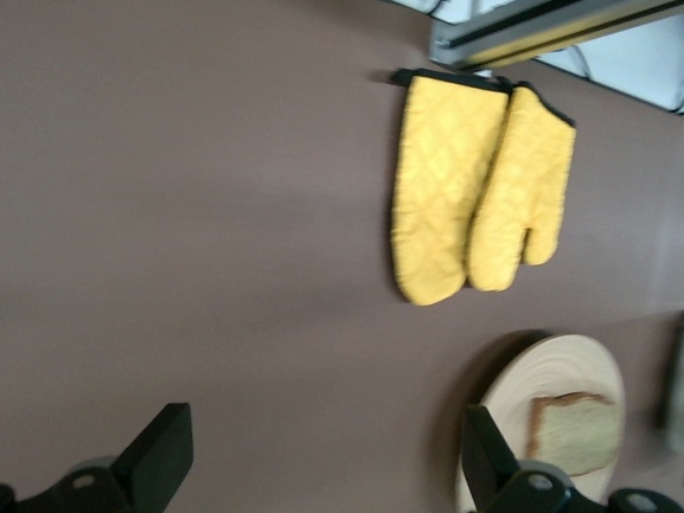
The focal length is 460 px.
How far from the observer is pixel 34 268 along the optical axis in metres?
0.321

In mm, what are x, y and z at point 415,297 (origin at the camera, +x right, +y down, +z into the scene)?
(75, 42, 464)

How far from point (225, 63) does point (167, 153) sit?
0.086 m

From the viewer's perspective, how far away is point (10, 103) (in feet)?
0.996

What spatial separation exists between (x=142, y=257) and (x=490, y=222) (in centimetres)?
33.3

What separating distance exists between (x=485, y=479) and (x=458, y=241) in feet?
1.245

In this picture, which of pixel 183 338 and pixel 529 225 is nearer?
pixel 183 338

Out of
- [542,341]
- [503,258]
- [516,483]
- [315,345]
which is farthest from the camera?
[542,341]

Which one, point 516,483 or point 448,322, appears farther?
point 448,322

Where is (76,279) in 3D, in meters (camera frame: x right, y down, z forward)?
(-0.191, 0.016, 0.334)

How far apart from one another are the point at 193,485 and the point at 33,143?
0.968ft

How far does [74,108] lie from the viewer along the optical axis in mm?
320

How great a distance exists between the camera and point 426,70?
43.1 centimetres

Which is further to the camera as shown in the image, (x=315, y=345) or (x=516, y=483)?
(x=315, y=345)

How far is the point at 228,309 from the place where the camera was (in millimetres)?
391

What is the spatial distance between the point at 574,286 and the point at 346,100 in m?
0.416

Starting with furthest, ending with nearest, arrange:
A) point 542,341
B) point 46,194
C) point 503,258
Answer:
point 542,341, point 503,258, point 46,194

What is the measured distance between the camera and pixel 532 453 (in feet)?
1.951

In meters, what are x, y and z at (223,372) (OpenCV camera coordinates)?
(-0.101, 0.099, 0.395)

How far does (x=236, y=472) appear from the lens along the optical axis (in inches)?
16.22

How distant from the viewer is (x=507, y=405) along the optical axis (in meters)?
0.563

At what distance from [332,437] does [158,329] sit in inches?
8.08

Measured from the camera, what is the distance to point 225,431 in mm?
403
